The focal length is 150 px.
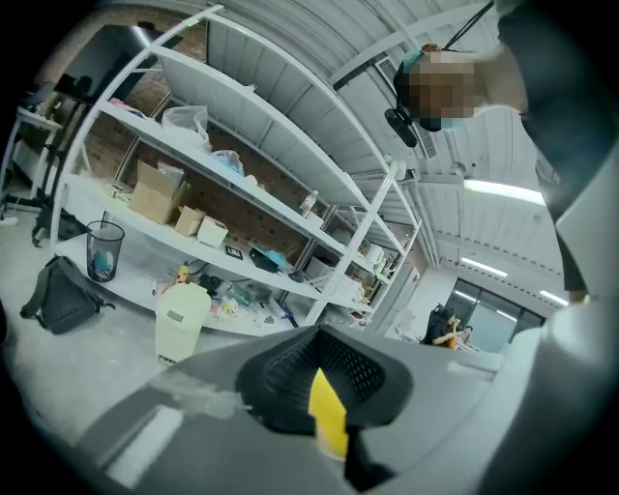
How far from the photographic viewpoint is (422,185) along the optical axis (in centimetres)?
180.0

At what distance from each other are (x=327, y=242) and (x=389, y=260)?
5.550ft

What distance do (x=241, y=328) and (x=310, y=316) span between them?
1.777ft

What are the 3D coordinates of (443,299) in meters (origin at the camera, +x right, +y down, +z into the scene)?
(4.008, 1.502, 3.485)

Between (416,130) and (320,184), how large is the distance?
1.25 m

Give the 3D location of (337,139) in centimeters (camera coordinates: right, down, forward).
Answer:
(21.3, -98.3, 110.3)

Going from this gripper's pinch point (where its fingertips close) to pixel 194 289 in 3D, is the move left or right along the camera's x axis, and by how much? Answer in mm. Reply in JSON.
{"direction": "left", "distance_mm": 617}

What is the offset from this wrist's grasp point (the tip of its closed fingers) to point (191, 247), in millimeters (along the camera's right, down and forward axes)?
(-621, -71, 501)

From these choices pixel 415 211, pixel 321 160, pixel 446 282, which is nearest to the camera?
pixel 321 160

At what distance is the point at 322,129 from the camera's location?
1.06m

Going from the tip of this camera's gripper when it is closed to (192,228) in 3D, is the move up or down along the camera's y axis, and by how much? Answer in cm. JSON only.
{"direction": "up", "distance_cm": 17.2}

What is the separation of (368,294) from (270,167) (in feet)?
5.90

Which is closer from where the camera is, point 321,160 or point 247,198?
point 321,160

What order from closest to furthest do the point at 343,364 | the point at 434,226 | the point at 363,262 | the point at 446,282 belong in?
the point at 343,364 → the point at 363,262 → the point at 434,226 → the point at 446,282

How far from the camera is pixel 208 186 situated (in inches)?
39.95

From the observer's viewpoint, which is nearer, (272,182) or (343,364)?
(343,364)

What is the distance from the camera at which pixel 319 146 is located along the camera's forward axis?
1307 mm

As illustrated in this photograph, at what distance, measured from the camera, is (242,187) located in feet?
2.11

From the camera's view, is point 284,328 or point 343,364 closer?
point 343,364

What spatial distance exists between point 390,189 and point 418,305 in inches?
174.48

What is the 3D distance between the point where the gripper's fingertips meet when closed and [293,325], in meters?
1.26

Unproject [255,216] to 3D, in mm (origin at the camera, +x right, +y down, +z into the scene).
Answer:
(-535, -323, 1297)

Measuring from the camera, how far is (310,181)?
4.109 feet

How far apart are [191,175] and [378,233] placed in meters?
1.93

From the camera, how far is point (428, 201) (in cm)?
231.8

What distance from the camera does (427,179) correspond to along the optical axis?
174.3 centimetres

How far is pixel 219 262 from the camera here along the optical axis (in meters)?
0.70
